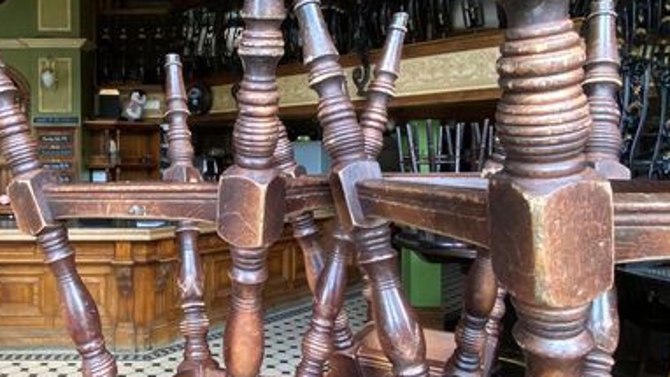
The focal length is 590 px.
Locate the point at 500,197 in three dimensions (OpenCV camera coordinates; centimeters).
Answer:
(10, 1, 42)

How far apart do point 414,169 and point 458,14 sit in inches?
161

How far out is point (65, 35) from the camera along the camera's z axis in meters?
8.68

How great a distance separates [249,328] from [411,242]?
3148mm

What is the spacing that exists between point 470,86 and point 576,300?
6.09m

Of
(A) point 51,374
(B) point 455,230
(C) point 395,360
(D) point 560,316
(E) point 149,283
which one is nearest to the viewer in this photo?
(D) point 560,316

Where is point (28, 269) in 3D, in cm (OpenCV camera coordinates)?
(-265, 69, 471)

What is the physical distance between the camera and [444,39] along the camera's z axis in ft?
21.3

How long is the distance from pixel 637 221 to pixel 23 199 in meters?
0.65

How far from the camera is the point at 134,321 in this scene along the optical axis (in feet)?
15.8

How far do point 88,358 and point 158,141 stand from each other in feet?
30.5

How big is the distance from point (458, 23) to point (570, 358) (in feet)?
25.8

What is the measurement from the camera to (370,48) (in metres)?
7.56

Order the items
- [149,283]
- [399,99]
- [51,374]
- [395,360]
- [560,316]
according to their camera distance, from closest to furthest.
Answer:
[560,316], [395,360], [51,374], [149,283], [399,99]

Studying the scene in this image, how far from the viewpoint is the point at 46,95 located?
8.57 metres

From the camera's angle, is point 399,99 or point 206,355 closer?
point 206,355

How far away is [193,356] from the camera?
3.37ft

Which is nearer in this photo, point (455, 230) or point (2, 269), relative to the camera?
point (455, 230)

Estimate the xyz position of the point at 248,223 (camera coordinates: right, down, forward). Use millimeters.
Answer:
(-98, 39, 651)

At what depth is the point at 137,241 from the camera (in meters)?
4.82

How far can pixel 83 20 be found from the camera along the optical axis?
29.5 feet

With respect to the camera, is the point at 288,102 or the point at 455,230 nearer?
the point at 455,230

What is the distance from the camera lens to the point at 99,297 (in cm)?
476
